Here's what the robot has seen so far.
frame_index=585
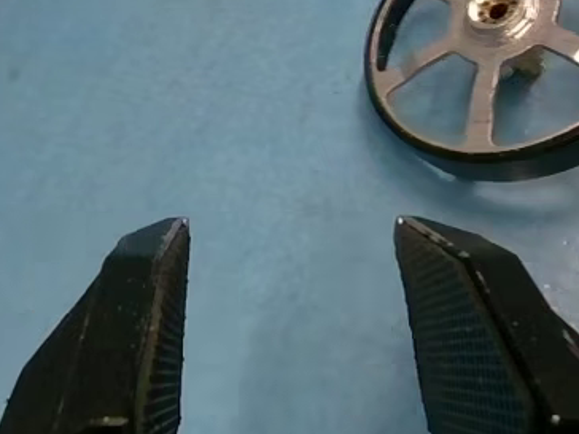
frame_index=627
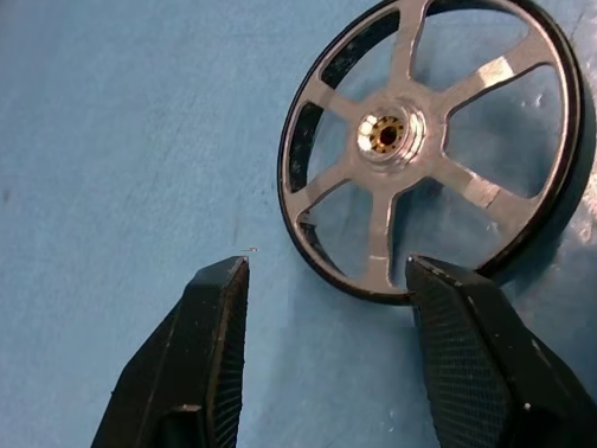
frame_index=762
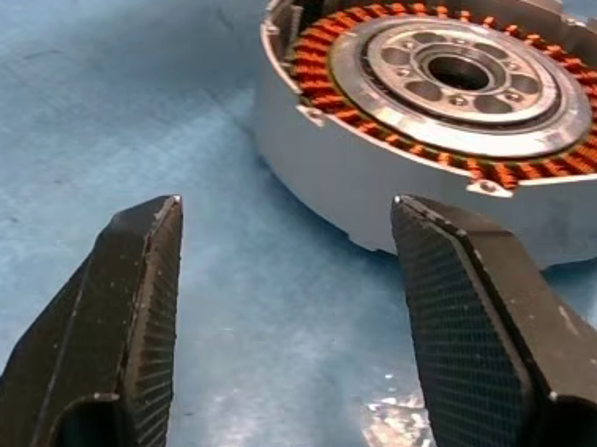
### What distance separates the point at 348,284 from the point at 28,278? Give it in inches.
2.5 in

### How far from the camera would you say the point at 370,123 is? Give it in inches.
5.2 in

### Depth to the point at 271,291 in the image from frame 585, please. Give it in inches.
7.4 in

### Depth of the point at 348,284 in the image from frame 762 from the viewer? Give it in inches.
5.2 in

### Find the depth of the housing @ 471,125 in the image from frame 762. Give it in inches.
5.3 in

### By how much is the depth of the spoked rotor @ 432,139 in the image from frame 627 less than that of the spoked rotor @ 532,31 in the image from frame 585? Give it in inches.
1.9 in

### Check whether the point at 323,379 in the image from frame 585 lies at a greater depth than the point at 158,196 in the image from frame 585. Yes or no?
No

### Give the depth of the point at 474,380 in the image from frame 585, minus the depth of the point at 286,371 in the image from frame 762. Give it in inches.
-1.6 in

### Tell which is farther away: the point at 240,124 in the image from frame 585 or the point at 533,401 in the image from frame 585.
The point at 240,124 in the image from frame 585

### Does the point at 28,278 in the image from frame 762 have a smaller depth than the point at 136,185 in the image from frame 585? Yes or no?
Yes

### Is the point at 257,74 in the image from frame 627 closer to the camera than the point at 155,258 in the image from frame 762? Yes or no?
No

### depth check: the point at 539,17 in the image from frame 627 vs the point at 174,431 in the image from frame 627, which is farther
The point at 539,17 in the image from frame 627

